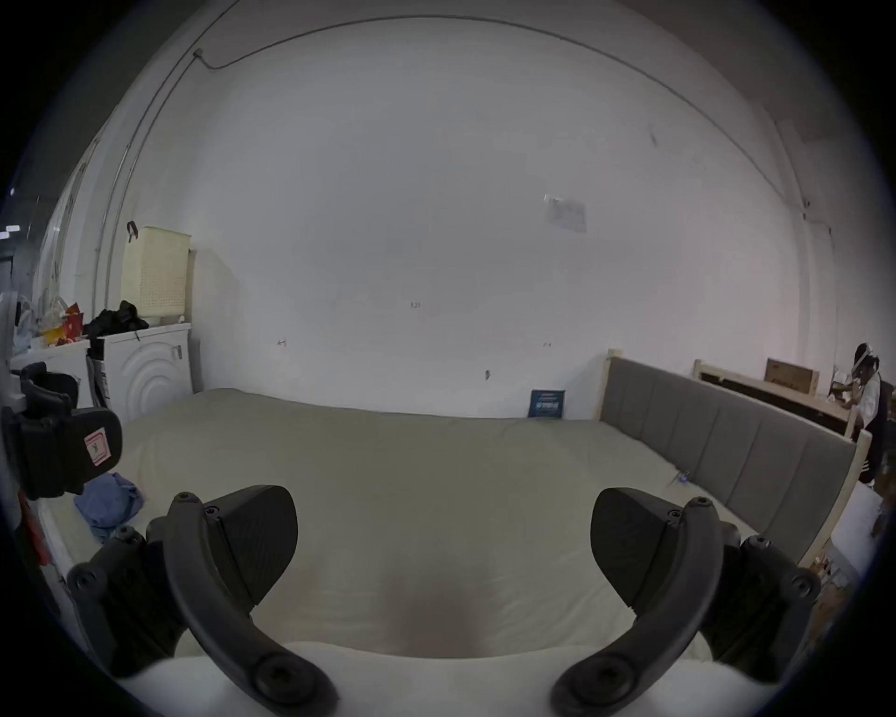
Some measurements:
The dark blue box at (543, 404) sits 1206 millimeters from the camera.
